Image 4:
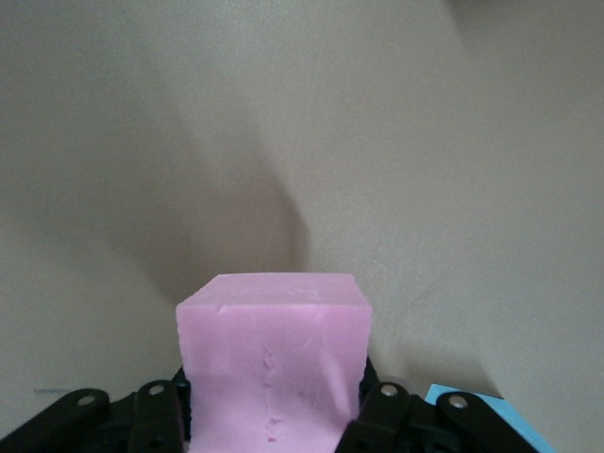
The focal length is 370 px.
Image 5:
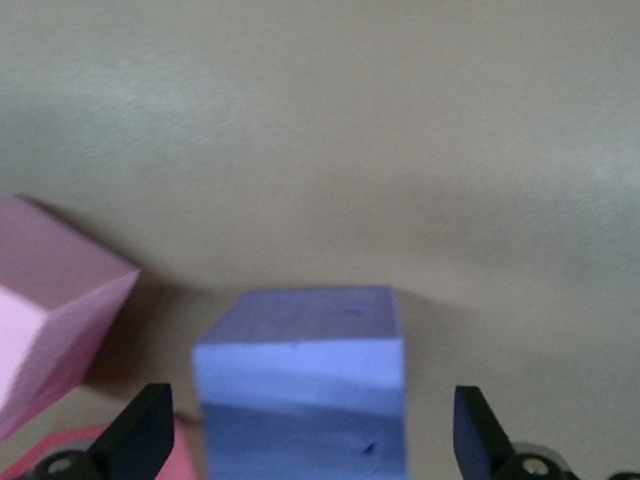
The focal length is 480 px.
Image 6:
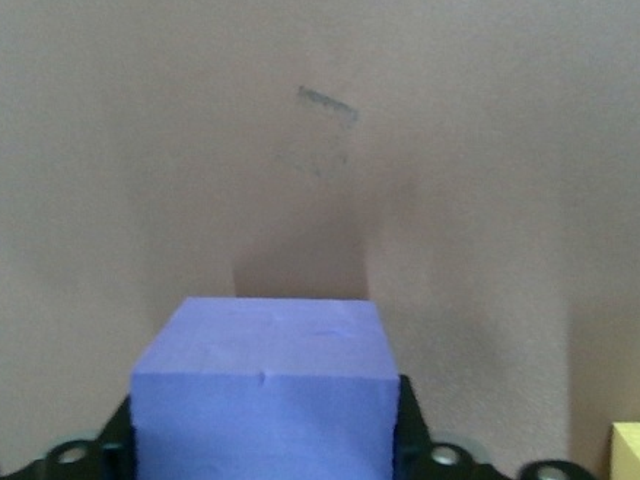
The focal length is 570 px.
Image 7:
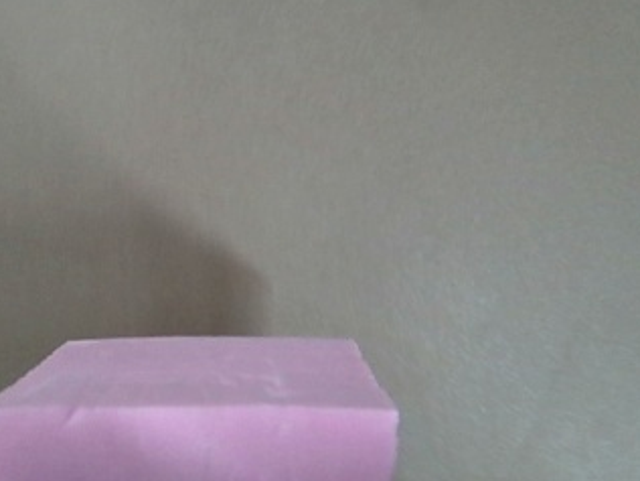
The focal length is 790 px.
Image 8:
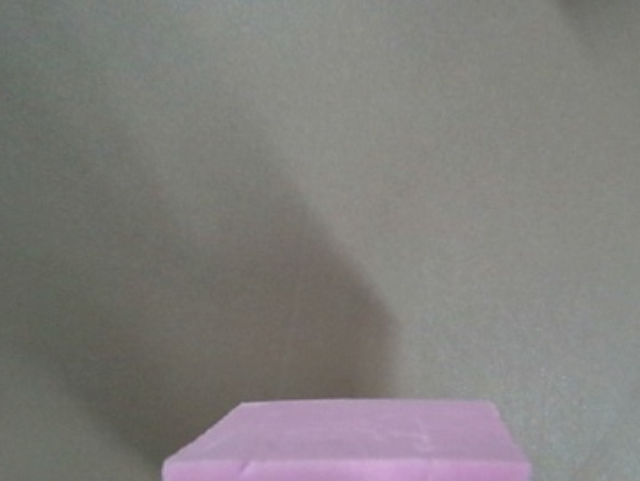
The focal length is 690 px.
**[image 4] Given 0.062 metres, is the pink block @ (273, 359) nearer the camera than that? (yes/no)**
No.

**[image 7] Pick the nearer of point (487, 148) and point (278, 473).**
Point (278, 473) is nearer.

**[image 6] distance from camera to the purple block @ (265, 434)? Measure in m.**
It's about 0.126 metres away.

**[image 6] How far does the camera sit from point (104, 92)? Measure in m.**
Maybe 0.177 metres.

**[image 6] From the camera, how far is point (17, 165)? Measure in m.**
It's 0.186 metres away.

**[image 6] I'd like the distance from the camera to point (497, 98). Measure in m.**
Its depth is about 0.166 metres.

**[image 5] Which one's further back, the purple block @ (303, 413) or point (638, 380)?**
Point (638, 380), I'd say.

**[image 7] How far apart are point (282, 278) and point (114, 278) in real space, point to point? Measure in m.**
Just about 0.043 metres.

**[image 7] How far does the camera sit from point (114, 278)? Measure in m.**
The depth is 0.196 metres.

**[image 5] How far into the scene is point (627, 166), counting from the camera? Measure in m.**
0.177 metres, roughly.

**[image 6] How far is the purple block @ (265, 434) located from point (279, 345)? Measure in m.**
They're about 0.022 metres apart.

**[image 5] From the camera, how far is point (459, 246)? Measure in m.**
Around 0.188 metres.

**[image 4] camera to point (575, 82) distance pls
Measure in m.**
Maybe 0.211 metres.

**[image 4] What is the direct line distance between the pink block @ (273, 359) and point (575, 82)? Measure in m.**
That's roughly 0.229 metres.

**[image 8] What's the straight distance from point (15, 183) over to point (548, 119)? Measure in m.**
Estimated: 0.156 metres.

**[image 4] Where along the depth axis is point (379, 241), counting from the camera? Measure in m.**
The camera is 0.217 metres from point (379, 241).

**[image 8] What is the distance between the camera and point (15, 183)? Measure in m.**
Its depth is about 0.206 metres.

